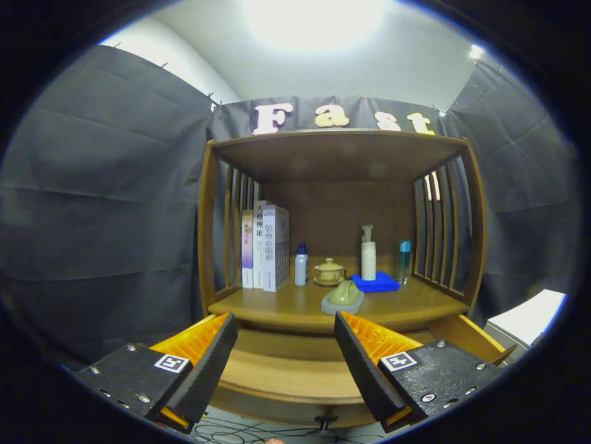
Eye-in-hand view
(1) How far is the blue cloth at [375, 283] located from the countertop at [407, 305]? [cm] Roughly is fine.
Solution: 13 centimetres.
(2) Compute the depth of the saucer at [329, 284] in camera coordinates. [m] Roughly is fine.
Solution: 0.53 metres.
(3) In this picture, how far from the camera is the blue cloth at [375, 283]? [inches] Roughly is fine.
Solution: 18 inches.
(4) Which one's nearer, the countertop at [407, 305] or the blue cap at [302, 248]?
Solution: The countertop.
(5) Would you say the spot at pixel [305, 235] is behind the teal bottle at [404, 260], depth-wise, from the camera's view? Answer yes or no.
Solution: Yes.
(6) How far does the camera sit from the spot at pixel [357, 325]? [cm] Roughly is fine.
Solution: 12 centimetres.
